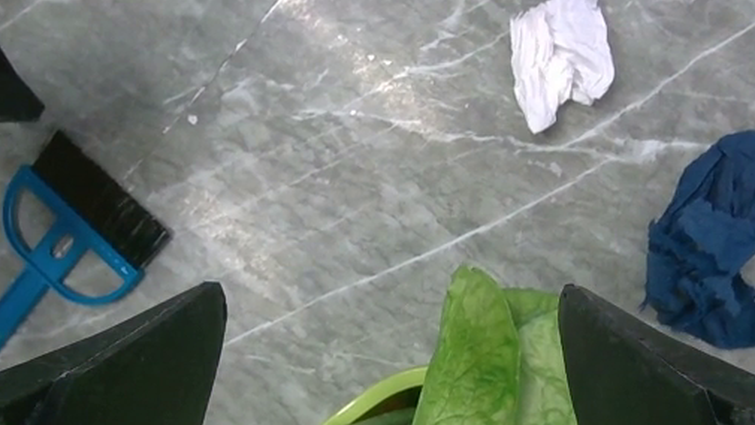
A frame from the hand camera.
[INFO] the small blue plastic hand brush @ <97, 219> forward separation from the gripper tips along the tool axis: 16.5 cm.
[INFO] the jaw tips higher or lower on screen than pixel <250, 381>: Higher.
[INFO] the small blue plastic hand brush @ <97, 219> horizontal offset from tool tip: Left by 20.0 cm.
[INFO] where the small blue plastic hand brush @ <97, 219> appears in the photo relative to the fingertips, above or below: Above.
